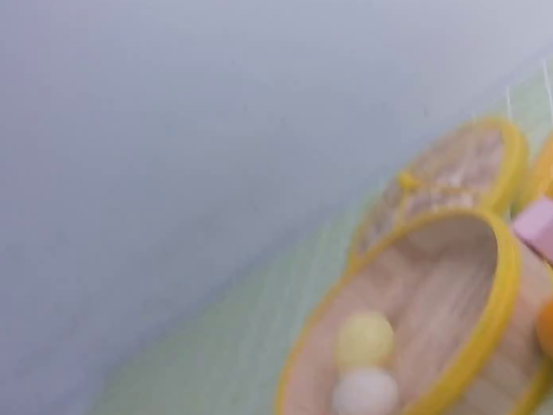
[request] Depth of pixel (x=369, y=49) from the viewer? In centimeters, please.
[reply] approx. 77.3 centimeters
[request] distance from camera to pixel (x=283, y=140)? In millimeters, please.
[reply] approx. 847 millimeters
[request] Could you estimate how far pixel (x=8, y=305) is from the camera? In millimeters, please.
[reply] approx. 981 millimeters
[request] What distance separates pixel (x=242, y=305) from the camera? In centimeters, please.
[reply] approx. 91.7 centimeters
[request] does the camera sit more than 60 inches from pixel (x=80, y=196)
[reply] nope
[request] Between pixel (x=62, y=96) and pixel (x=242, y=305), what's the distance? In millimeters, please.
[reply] approx. 320 millimeters
